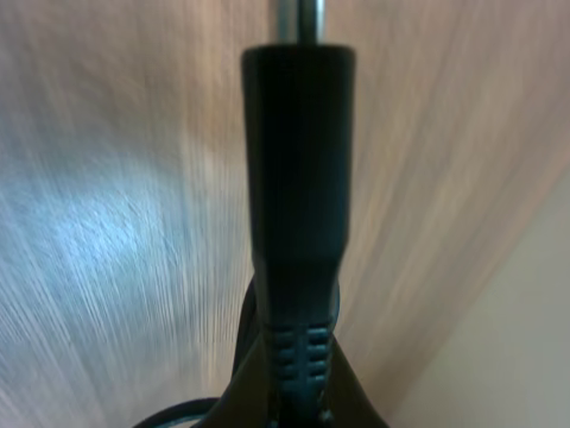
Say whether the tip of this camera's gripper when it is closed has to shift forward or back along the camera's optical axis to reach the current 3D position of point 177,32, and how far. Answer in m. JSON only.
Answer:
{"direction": "forward", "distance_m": 0.065}

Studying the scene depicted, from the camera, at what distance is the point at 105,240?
0.694ft

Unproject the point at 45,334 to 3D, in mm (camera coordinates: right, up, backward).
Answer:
(-145, -73, -236)

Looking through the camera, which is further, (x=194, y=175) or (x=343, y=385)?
(x=194, y=175)

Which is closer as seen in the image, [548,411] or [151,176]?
[151,176]

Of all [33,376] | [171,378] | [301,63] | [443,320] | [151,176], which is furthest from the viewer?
[443,320]

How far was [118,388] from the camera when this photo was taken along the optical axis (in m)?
0.309

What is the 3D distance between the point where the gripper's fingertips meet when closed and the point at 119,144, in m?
0.134

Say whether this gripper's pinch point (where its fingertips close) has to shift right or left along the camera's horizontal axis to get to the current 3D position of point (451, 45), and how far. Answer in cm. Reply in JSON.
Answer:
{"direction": "right", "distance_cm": 10.0}

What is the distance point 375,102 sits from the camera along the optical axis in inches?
9.22

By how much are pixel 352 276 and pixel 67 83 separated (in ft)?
0.913

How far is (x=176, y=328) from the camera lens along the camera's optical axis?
0.292 metres

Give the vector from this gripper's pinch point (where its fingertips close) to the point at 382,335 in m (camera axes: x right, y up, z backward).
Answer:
(0.127, -0.127, -0.408)

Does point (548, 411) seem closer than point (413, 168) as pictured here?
No

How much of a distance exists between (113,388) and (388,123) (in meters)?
0.288

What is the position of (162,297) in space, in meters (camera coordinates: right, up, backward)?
(-0.083, -0.057, -0.263)

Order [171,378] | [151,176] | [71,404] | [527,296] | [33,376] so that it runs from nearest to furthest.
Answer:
[151,176] → [33,376] → [71,404] → [171,378] → [527,296]

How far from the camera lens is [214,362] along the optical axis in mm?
349

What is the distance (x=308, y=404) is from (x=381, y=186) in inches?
9.57

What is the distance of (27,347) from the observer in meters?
0.237

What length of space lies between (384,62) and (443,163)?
126mm

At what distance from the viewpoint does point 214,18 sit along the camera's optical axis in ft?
0.535

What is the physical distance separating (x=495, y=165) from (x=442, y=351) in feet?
1.293

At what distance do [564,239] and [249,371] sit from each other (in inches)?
17.95

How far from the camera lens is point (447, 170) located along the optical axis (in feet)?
1.042

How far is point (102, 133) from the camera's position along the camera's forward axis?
0.571 feet

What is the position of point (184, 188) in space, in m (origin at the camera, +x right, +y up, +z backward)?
(-0.055, 0.014, -0.212)
